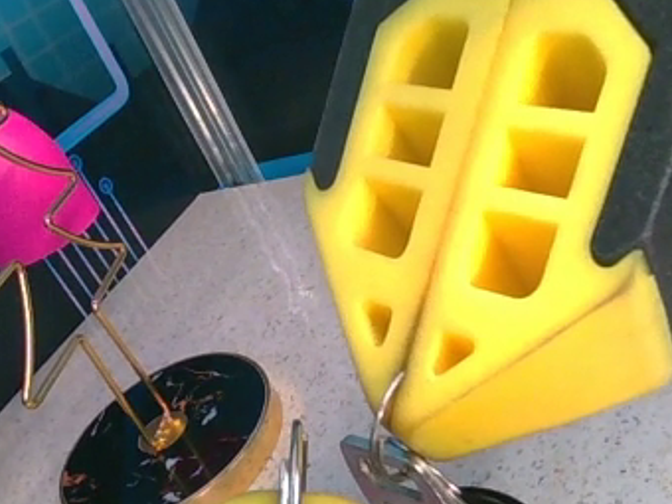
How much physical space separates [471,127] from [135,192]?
75.7 centimetres

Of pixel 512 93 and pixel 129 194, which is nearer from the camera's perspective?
pixel 512 93

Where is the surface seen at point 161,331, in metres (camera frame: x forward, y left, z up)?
(0.659, 0.152, -0.068)

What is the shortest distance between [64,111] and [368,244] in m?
0.711

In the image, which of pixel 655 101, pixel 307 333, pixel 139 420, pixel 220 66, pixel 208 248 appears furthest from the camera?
pixel 220 66

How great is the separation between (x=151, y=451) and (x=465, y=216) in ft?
1.411

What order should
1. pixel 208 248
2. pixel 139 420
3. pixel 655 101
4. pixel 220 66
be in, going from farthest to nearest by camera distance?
pixel 220 66 → pixel 208 248 → pixel 139 420 → pixel 655 101

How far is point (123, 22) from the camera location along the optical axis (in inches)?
32.64

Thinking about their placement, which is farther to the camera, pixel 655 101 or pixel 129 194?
pixel 129 194

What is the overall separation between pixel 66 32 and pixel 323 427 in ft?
1.681

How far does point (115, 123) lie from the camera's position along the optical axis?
805 millimetres

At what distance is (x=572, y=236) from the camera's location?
9.2cm

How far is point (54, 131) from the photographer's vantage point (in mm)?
738

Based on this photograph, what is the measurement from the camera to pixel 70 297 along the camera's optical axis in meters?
0.737

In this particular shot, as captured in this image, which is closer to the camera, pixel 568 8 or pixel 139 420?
pixel 568 8

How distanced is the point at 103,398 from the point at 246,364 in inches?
5.97

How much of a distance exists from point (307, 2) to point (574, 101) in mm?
727

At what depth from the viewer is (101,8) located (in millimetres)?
804

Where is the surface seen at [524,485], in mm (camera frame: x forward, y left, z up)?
(380, -91, -114)

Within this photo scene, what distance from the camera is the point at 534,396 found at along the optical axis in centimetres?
10.1

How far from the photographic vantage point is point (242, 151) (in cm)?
92.3

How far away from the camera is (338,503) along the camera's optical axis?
8.7 centimetres

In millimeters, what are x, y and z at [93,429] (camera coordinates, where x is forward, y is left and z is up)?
(530, 171, -125)
